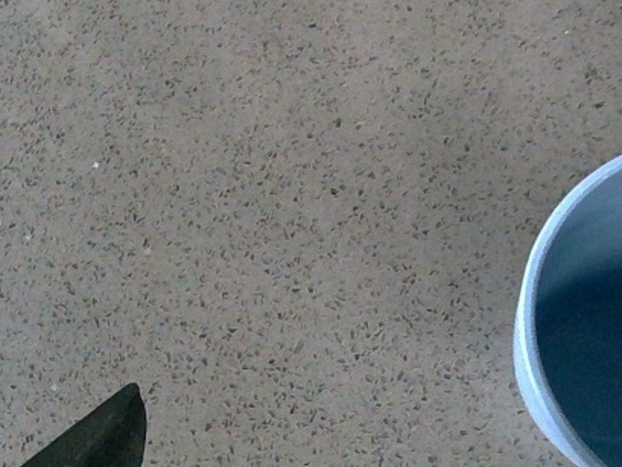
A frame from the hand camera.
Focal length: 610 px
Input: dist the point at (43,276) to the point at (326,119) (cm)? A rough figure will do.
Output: 14 centimetres
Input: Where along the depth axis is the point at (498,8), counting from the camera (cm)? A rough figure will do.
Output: 26 centimetres
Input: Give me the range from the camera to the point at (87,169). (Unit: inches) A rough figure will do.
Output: 11 inches
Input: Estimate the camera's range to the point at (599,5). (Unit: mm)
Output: 254 millimetres
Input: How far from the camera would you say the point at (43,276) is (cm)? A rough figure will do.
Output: 27 centimetres
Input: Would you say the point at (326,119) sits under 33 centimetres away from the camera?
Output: yes
